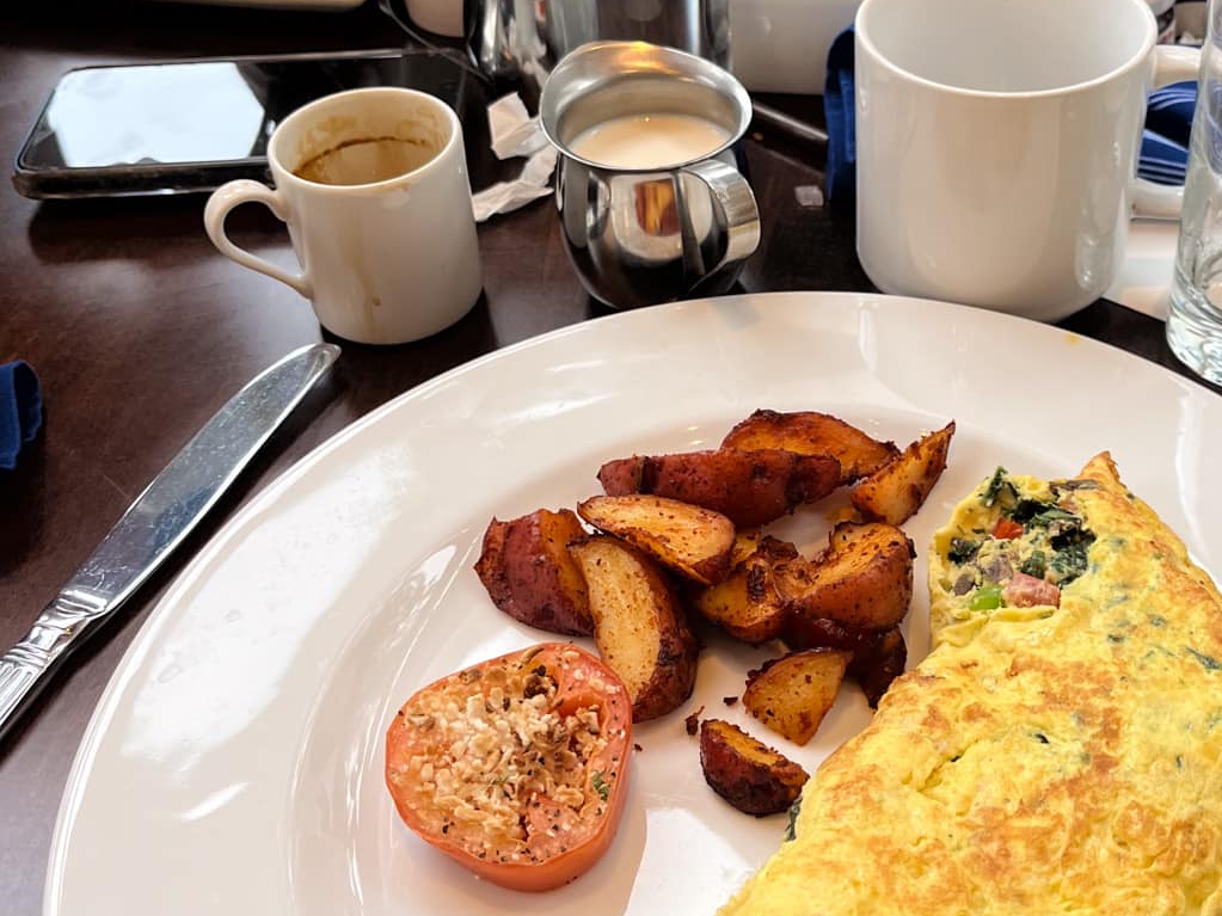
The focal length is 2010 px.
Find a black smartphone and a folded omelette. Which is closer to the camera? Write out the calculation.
Black smartphone: pixel (214, 120), depth ≈ 59.7 cm
Folded omelette: pixel (1011, 849), depth ≈ 41.1 cm
Depths: 41.1 < 59.7
Answer: folded omelette
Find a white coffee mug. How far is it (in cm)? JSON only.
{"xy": [1002, 130], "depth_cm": 50.4}
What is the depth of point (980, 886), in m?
0.406
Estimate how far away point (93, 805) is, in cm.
42.2
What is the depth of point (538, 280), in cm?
57.0
